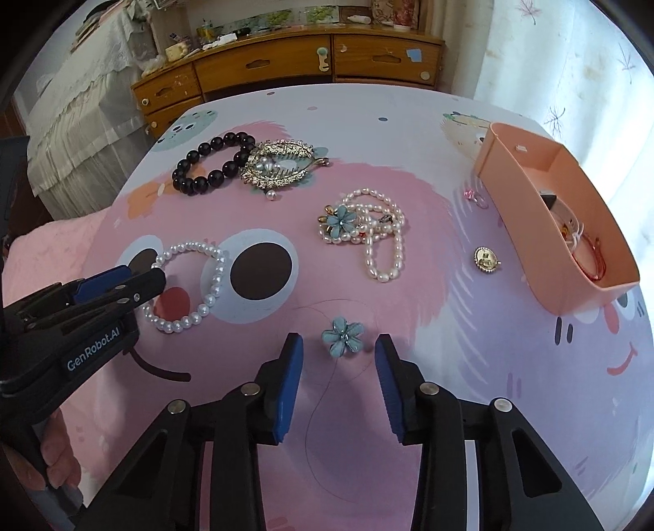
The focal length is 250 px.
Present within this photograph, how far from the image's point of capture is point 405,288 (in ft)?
0.481

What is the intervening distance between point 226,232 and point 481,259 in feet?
0.606

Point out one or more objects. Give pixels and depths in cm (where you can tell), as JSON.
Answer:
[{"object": "gold round earring", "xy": [487, 259], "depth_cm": 15.3}, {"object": "peach box", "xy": [572, 229]}, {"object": "small blue flower earring", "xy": [342, 336], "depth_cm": 13.3}, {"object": "cloth", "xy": [319, 409], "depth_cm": 11.6}]

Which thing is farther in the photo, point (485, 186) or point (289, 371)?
point (485, 186)

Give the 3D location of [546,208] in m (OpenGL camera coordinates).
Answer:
(0.137, 0.047, -0.116)

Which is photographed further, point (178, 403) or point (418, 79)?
point (418, 79)

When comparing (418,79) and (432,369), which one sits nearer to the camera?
(432,369)

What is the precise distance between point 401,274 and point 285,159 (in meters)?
0.152

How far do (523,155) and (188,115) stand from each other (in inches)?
19.71

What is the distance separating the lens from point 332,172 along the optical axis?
7.78 inches

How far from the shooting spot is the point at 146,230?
0.592ft

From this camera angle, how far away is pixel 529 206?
134mm

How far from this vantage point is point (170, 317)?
0.141 meters

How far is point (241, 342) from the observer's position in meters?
0.134

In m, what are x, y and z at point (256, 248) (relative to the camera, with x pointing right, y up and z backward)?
(-0.055, 0.021, -0.163)

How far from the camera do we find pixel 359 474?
0.324 ft

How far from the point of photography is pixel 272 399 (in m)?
0.073
